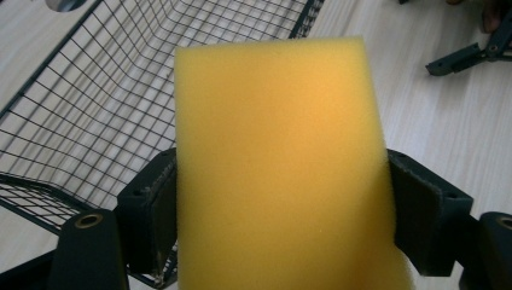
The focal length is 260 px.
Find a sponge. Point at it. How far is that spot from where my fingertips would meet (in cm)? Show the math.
Where the fingertips would meet: at (278, 162), depth ≈ 11.4 cm
Sponge: at (286, 214), depth ≈ 7.8 cm
Ahead = object depth − fingertip depth = 7.8 − 11.4 = -3.6 cm
Right of the fingertips ≈ 0.0 cm
Down from the fingertips ≈ 1.3 cm
Straight-line distance = √(ahead² + right² + down²) = √((-3.6)² + 0.0² + 1.3²) = 3.8 cm
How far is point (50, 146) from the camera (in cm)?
23.9
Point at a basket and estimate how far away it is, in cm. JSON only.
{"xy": [87, 115], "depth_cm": 23.7}
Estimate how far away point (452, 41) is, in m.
0.274
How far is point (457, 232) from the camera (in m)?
0.066
